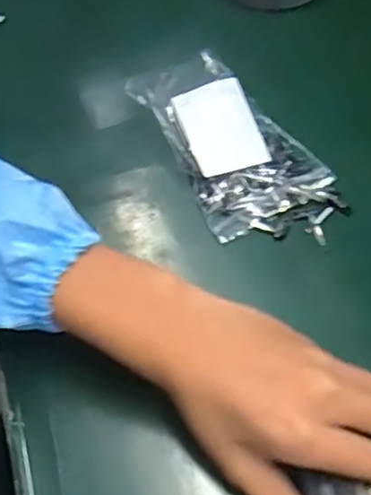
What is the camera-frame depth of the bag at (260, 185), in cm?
44.1
